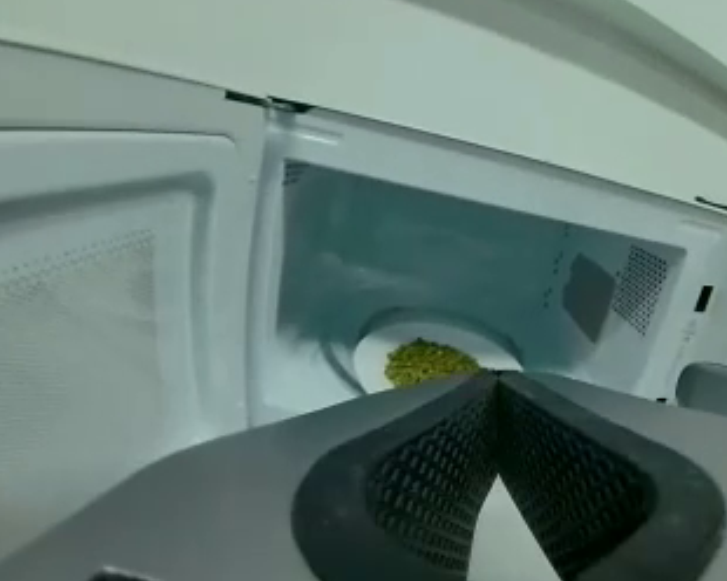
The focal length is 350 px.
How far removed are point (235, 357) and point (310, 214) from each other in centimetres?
20.7

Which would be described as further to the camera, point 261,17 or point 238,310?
point 261,17

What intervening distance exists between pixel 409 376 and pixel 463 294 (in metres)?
0.195

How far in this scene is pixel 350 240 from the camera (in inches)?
18.88

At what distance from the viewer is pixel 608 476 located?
0.204 ft

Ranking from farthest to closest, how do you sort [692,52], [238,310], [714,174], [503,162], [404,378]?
[714,174] → [692,52] → [404,378] → [238,310] → [503,162]

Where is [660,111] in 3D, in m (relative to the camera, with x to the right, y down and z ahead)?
(0.877, -0.522, 0.716)

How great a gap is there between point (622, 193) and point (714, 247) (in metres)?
0.094

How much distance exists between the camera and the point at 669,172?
79.8 centimetres

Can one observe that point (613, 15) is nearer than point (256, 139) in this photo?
No

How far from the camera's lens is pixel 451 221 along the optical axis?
0.452 m

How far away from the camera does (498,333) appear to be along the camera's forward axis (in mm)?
414

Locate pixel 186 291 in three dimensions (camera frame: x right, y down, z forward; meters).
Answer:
(-0.091, 0.003, 0.190)

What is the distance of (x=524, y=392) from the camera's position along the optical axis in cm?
9.6

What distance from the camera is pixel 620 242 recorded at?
0.272 m

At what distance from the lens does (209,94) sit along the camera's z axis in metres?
0.141

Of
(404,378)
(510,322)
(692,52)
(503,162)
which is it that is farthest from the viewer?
(692,52)

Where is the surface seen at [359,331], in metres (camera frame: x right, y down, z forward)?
(-0.004, 0.043, 0.393)

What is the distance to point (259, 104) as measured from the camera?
0.174 metres

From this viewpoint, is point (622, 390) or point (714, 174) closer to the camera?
point (622, 390)

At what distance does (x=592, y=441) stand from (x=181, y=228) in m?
0.180

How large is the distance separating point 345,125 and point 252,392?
195 mm

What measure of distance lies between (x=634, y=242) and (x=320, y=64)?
2.507 ft
